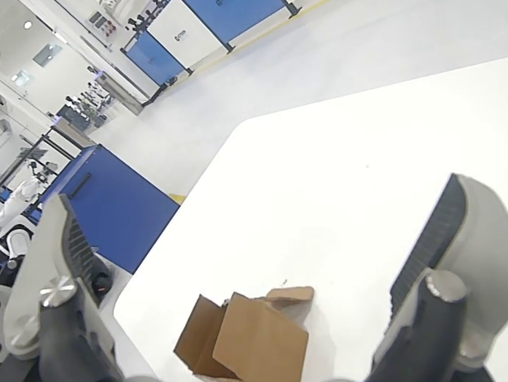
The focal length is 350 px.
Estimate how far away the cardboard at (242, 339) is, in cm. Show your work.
True size: about 13.8 cm
Endpoints: (182, 332), (306, 348)
Size in pixels = sqrt((306 - 182)^2 + (348 - 332)^2) = 125 px
Distance = focal length * true size / size in pixels = 350 * 13.8 / 125 = 38.6 cm
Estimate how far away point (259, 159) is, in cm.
76.1
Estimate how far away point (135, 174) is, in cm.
171.9
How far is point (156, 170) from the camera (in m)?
3.71
